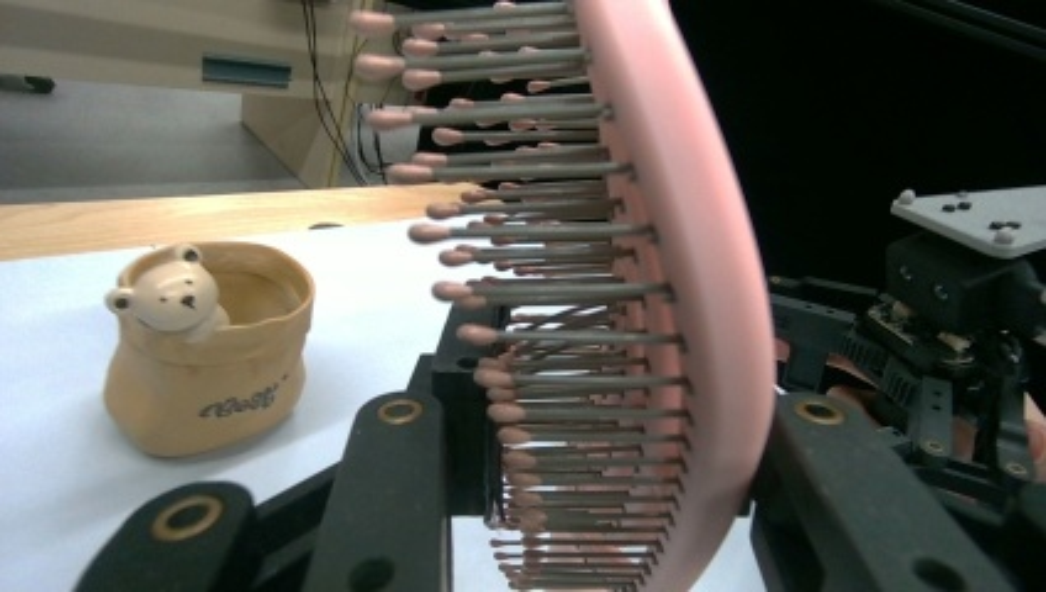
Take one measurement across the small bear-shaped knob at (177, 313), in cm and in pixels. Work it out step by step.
Real size ≈ 3.2 cm
Opposite edges: (148, 271), (197, 342)
Apparent size = sqrt((197 - 148)^2 + (342 - 271)^2) = 86 px
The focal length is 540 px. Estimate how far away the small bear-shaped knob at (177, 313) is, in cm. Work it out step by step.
Distance from the camera = focal length * real size / apparent size = 540 * 3.2 / 86 = 20.1 cm
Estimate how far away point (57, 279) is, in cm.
30.6
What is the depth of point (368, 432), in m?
0.071
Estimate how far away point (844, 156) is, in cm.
101.3
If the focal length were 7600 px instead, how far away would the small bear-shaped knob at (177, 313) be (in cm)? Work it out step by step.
Distance from the camera = focal length * real size / apparent size = 7600 * 3.2 / 86 = 282.8 cm
